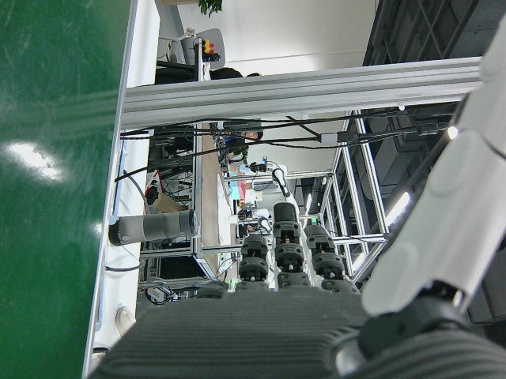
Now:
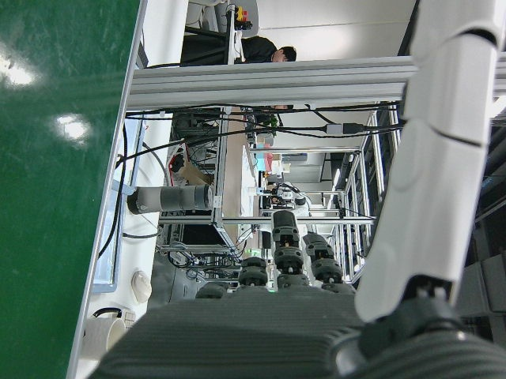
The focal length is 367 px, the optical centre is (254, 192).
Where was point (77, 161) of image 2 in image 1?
[79, 170]
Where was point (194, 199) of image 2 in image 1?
[179, 225]
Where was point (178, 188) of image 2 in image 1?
[161, 215]
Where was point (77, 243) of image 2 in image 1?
[82, 261]
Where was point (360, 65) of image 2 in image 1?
[350, 73]
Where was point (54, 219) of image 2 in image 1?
[58, 232]
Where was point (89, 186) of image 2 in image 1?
[91, 199]
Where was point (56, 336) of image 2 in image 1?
[64, 370]
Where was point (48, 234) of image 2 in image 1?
[53, 249]
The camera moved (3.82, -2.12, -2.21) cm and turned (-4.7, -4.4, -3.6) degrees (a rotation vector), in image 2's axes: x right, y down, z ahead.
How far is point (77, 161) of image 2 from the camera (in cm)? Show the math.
Match in image 1: (79, 170)
Lens distortion: small
With the camera's turn undone = (79, 170) rotated by (4.7, 4.4, 3.6) degrees = (114, 131)
Shift in x = 114 - 77 = 37 px
Pixels from centre = 114 - 254 = -140 px
Depth = (focal length * move right - pixels from centre * move ahead) / shift = (367 * 3.82 - (-140) * (-2.21)) / 37 = (1401.94 - 309.4) / 37 = 1092.54 / 37 = 29.5 cm
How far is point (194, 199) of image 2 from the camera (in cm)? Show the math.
Match in image 1: (179, 225)
Lens distortion: small
With the camera's turn undone = (179, 225) rotated by (4.7, 4.4, 3.6) degrees = (207, 191)
Shift in x = 207 - 194 = 13 px
Pixels from centre = 207 - 254 = -47 px
Depth = (focal length * move right - pixels from centre * move ahead) / shift = (367 * 3.82 - (-47) * (-2.21)) / 13 = (1401.94 - 103.87) / 13 = 1298.07 / 13 = 99.9 cm
